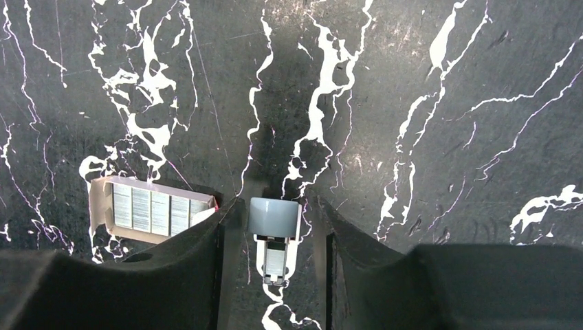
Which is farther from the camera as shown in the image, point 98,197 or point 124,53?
point 98,197

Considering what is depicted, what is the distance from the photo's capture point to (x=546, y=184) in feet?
0.595

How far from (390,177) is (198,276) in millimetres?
142

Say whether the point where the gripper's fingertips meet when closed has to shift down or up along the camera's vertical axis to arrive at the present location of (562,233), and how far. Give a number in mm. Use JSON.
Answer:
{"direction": "down", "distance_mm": 25}

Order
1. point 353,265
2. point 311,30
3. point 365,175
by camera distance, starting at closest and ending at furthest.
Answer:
1. point 353,265
2. point 311,30
3. point 365,175

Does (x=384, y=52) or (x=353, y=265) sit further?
(x=384, y=52)

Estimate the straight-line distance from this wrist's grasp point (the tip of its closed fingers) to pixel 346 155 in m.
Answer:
0.059

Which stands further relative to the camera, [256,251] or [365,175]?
[256,251]

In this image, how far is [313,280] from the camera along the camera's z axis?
221 mm

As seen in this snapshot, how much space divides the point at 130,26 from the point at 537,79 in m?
0.223

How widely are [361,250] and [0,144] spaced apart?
0.243 metres

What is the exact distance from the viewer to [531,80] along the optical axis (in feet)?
0.524

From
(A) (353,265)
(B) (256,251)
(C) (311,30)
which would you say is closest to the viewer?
(A) (353,265)

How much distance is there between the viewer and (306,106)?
0.173 metres

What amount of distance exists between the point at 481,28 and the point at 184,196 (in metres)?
0.195

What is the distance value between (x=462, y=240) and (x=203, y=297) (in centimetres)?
18.5

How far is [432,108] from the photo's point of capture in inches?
6.64

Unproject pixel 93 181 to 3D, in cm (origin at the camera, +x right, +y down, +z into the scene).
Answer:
(-12.5, 0.8, 18.7)

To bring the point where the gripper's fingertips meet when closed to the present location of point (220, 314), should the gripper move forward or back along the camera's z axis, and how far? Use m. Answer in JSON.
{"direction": "back", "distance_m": 0.052}

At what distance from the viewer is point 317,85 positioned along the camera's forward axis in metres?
0.168

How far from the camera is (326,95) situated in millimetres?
170

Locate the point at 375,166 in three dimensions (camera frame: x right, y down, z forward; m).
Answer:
(0.051, -0.001, 0.184)

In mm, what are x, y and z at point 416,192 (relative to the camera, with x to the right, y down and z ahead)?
(79, 15, 189)

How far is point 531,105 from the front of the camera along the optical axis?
0.540 ft

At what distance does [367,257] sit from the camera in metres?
0.072

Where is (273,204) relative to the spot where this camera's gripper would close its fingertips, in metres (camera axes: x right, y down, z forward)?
(0.000, -0.002, -0.024)
